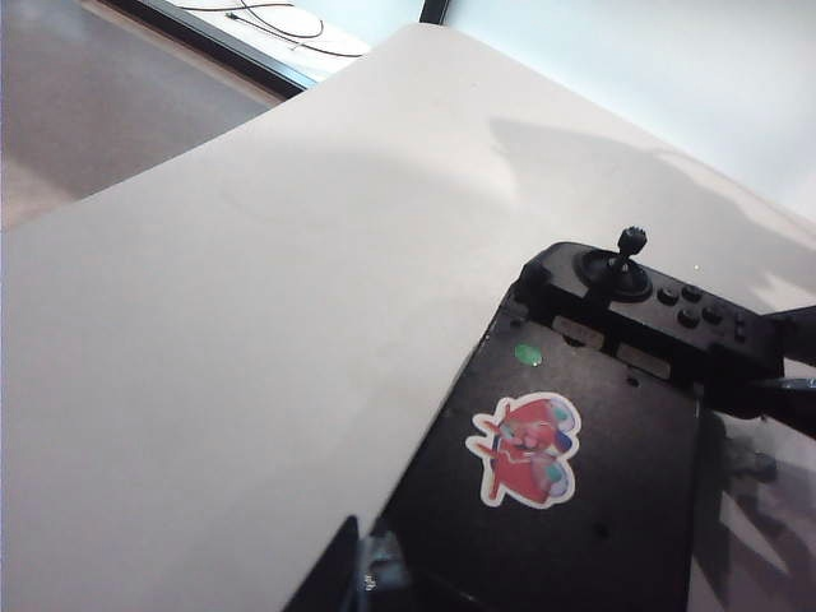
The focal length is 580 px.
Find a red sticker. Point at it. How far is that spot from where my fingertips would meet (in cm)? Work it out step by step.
Where the fingertips would meet: pixel (362, 539), depth ≈ 9.5 cm
Red sticker: pixel (525, 449), depth ≈ 17.8 cm
Ahead = object depth − fingertip depth = 17.8 − 9.5 = 8.3 cm
Right of the fingertips ≈ 4.2 cm
Down from the fingertips ≈ 0.6 cm
Straight-line distance = √(ahead² + right² + down²) = √(8.3² + 4.2² + 0.6²) = 9.3 cm
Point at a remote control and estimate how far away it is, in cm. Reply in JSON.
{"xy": [561, 511], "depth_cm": 16.5}
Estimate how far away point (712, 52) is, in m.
0.95
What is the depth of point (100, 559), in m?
0.15
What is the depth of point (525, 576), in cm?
14.7
